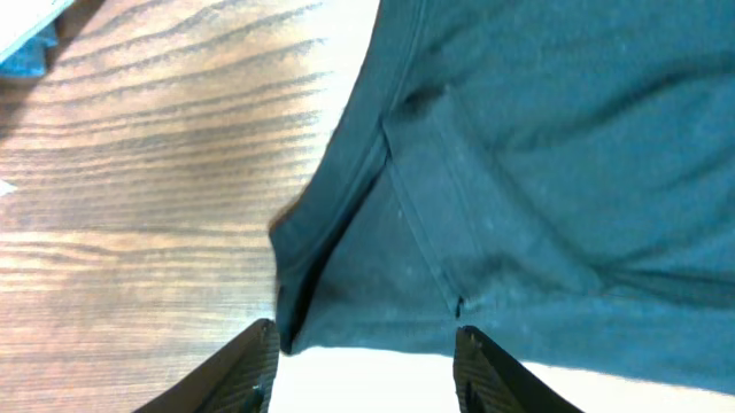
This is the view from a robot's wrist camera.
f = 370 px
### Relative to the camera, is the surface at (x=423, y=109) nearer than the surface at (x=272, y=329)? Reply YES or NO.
NO

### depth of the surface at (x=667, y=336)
9.9 inches

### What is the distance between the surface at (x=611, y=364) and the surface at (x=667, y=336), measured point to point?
1.7 inches

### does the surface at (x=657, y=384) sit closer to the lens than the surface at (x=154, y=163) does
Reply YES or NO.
NO

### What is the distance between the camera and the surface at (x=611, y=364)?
10.0 inches

